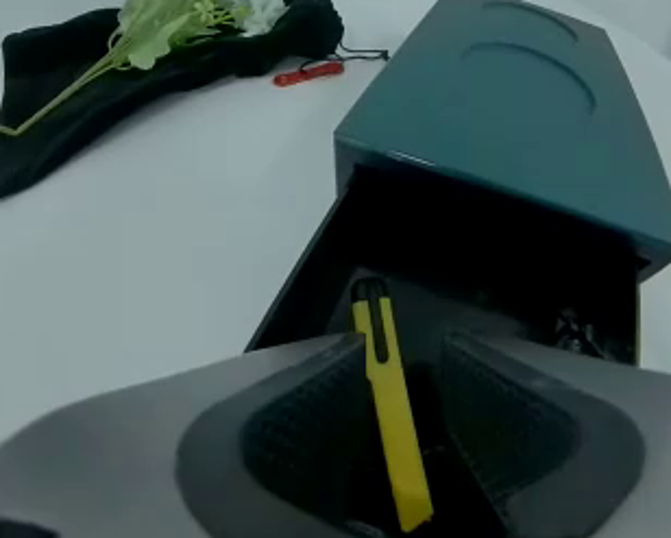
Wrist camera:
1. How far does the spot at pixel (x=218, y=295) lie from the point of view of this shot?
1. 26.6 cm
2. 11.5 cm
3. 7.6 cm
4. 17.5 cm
4. 17.5 cm
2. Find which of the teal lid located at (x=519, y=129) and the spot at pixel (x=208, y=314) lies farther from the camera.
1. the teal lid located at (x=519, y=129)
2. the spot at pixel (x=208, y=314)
2. the spot at pixel (x=208, y=314)
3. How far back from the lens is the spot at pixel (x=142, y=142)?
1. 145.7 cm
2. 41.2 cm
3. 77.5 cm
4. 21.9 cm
4. 21.9 cm
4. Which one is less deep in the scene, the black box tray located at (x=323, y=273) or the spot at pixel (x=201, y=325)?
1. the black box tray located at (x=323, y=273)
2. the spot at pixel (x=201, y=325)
1. the black box tray located at (x=323, y=273)
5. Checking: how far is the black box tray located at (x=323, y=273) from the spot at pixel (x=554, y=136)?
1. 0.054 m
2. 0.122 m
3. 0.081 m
2. 0.122 m
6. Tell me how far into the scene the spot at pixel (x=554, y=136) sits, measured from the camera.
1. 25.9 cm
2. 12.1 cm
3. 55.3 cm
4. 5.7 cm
2. 12.1 cm
